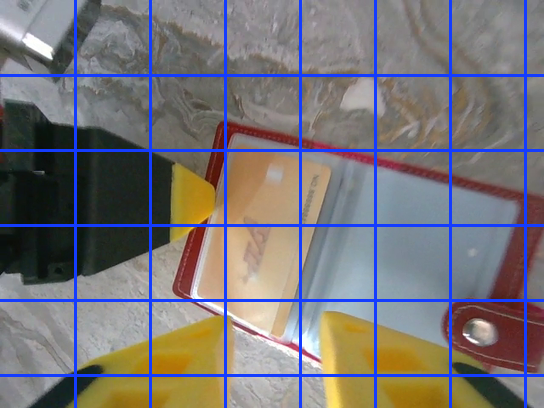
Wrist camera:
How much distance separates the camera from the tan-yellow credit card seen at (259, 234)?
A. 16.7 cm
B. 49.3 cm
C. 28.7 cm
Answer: A.
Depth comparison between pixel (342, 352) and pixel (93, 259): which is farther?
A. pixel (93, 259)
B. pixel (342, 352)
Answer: A.
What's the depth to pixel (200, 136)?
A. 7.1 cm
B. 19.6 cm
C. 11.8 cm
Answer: B.
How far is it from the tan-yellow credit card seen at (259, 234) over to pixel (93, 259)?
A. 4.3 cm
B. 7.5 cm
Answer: B.
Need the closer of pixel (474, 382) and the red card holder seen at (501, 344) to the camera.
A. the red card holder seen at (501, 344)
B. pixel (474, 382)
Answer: B.
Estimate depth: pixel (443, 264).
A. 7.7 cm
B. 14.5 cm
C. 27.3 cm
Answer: B.
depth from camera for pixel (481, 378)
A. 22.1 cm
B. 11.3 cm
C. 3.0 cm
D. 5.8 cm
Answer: D.
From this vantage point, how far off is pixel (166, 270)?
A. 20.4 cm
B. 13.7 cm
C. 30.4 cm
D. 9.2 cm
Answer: A.
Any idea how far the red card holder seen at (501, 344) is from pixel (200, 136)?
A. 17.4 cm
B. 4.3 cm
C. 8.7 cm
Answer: A.
